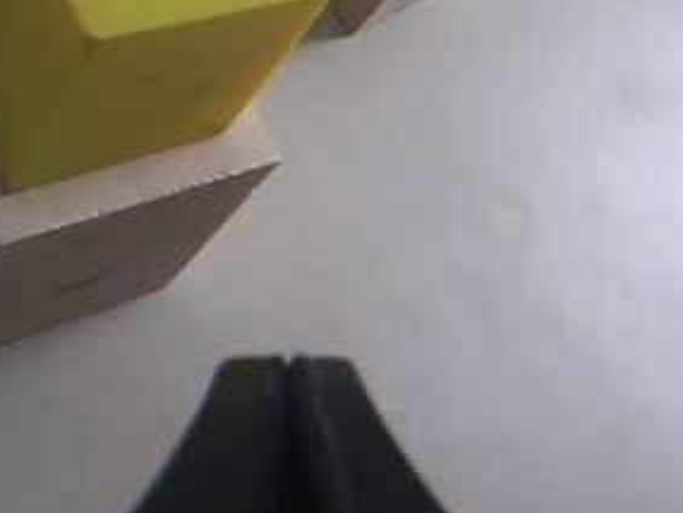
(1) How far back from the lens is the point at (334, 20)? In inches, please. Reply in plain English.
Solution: The distance between the lens and the point at (334, 20) is 17.2 inches.
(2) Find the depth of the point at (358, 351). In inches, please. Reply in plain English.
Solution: Along the camera's viewing axis, the point at (358, 351) is 14.9 inches out.
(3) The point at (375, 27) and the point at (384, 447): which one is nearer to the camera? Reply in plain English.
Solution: Of the point at (375, 27) and the point at (384, 447), nearest the camera position is the point at (384, 447).
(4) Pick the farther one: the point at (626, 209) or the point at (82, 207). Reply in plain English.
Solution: Of the pair the point at (626, 209) and the point at (82, 207), the one farther out is the point at (626, 209).
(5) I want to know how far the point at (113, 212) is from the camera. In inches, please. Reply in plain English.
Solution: Relative to the camera, the point at (113, 212) sits at a depth of 10.3 inches.
